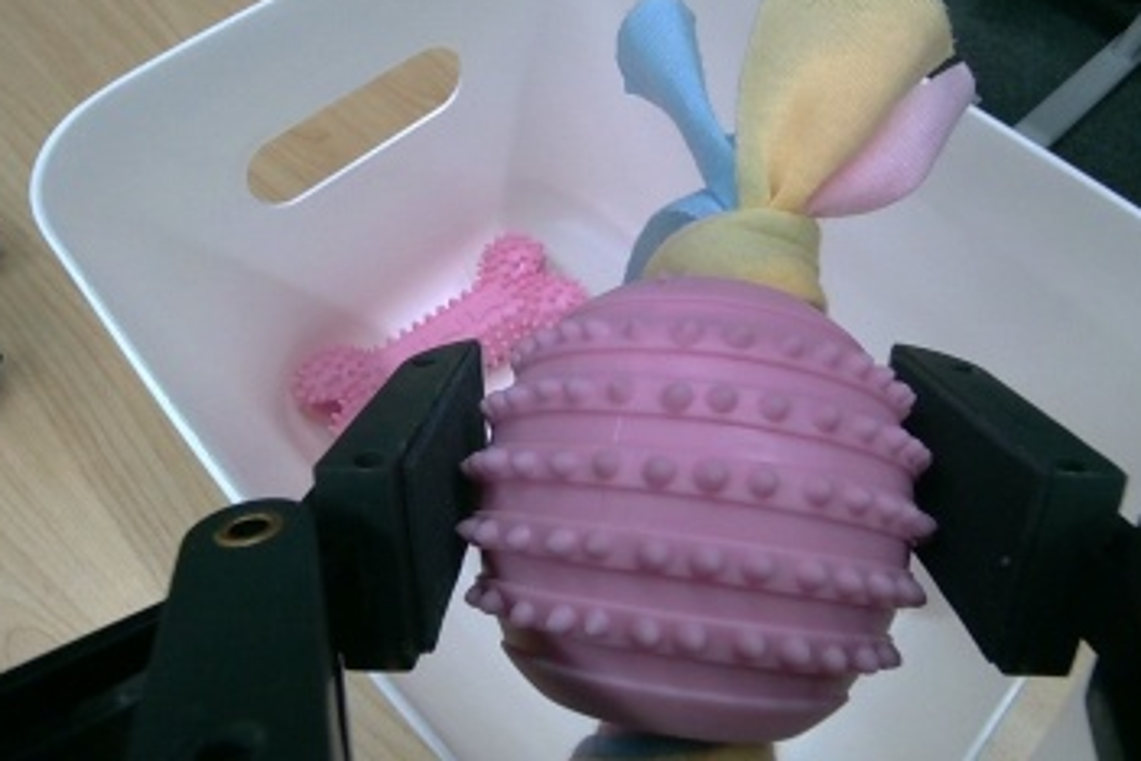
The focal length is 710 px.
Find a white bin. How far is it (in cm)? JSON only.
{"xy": [151, 118], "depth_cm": 18.3}
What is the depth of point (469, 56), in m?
0.249
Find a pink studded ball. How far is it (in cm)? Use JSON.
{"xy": [694, 518], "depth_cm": 6.0}
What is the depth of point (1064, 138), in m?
1.292
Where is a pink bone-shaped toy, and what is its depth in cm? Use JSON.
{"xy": [427, 330], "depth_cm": 28.0}
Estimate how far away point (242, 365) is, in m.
0.241
